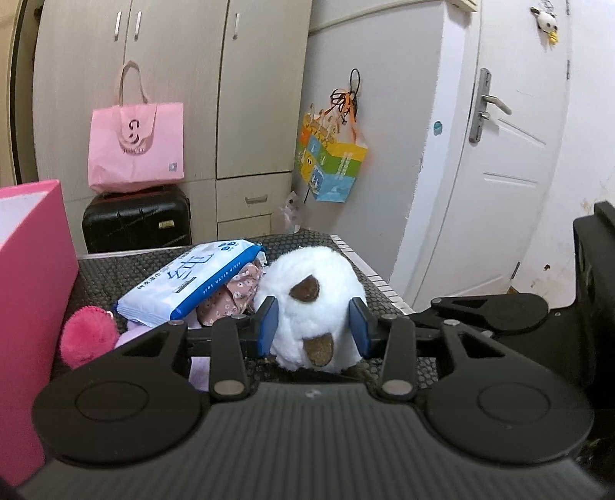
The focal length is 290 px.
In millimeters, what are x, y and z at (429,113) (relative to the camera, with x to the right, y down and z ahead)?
(283, -295, 597)

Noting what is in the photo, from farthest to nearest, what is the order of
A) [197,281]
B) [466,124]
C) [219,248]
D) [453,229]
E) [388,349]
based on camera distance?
[453,229] → [466,124] → [219,248] → [197,281] → [388,349]

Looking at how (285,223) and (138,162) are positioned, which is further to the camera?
(285,223)

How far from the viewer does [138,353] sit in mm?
73

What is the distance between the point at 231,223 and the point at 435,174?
2.718 ft

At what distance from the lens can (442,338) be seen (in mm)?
87

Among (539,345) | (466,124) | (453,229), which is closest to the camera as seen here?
(539,345)

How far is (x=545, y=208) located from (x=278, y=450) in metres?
1.57

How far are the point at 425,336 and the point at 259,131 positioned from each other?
109.2 centimetres

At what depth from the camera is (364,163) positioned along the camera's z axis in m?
0.83

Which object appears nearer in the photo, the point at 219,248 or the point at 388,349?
the point at 388,349

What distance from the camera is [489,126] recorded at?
0.68 metres

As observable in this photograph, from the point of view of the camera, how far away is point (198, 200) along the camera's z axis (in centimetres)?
104.7

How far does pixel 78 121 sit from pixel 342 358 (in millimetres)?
1025

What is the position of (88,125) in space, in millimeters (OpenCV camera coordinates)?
(-728, -369, 677)

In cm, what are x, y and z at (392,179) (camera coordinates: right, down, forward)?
(21.8, -15.6, 74.3)

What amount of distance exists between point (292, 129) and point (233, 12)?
553 millimetres

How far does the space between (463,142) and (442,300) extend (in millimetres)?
656

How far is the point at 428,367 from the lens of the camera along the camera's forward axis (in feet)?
0.71

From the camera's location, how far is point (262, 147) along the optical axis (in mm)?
1100

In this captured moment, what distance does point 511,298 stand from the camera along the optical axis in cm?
14.7

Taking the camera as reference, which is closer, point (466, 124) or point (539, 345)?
point (539, 345)

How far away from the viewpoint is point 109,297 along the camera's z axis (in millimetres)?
239
